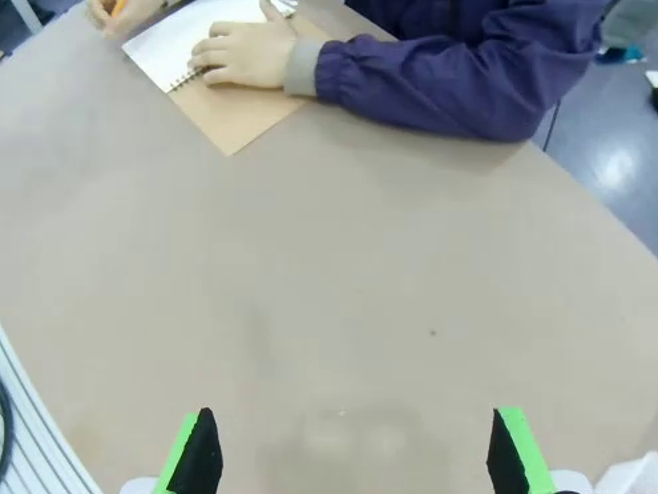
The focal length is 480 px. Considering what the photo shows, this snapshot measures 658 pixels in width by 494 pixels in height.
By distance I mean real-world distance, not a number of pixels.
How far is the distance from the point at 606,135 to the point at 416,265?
5.134ft

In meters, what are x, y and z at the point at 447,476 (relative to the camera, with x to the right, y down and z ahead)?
(0.105, 0.204, 0.390)

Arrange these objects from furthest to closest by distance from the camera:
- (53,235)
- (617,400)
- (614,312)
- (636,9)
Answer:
(636,9), (53,235), (614,312), (617,400)

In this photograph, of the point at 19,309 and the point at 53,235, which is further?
the point at 53,235

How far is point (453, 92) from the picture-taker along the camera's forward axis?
0.475m

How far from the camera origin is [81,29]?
2.110 ft

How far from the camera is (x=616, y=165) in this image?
61.14 inches

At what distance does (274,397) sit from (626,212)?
1.548m

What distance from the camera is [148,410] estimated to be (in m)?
0.423

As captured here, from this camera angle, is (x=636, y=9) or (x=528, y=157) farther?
(x=636, y=9)

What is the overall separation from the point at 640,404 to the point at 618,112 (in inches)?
65.71

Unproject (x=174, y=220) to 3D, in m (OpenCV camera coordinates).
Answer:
(-0.165, -0.030, 0.500)

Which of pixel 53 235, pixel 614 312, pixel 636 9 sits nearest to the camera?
pixel 614 312

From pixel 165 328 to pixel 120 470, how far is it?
0.488 ft

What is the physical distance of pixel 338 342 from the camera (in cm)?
44.3

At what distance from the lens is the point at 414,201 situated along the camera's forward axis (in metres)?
0.498

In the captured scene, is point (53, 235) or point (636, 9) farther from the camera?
point (636, 9)

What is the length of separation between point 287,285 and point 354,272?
0.216 feet

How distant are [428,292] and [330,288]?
0.095 metres

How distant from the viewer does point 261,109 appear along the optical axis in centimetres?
55.2

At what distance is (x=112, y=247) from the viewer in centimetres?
49.1

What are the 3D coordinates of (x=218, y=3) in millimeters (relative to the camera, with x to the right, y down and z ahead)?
(-165, -357, 636)

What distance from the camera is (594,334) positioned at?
1.423ft
